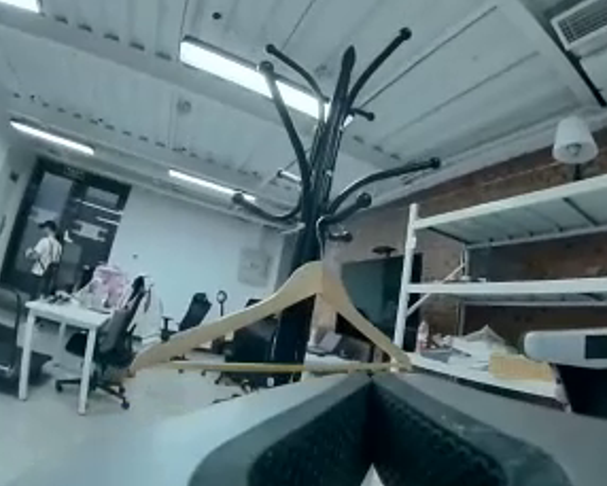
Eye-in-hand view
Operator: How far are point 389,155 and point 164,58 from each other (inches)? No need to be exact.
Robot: 91
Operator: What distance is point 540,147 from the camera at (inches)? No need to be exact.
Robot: 74
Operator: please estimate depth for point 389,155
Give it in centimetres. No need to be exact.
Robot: 319
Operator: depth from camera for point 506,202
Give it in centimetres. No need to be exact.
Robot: 141
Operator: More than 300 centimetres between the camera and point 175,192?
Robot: Yes
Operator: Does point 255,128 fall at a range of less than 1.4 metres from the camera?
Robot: No
